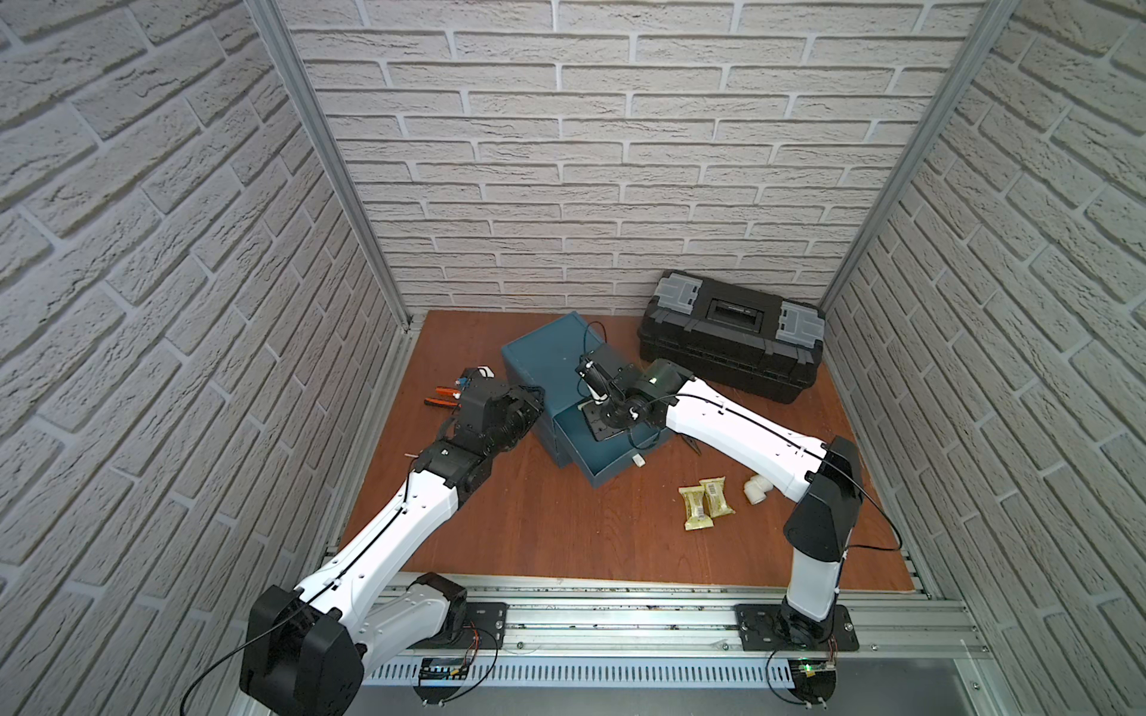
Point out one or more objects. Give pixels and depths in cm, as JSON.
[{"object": "black plastic toolbox", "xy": [738, 336], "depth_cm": 97.0}]
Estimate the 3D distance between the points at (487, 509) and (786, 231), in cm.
94.7
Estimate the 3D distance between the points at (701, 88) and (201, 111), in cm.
79.6
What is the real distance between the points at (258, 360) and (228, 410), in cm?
9.8
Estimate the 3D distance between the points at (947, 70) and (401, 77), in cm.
99.7
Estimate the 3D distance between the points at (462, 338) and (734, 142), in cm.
81.6
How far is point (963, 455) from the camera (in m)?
0.776
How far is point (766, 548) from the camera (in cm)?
84.9
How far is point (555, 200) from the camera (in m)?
0.993
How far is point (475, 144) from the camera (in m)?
0.894
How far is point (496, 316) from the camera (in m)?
1.249
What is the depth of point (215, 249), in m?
0.625
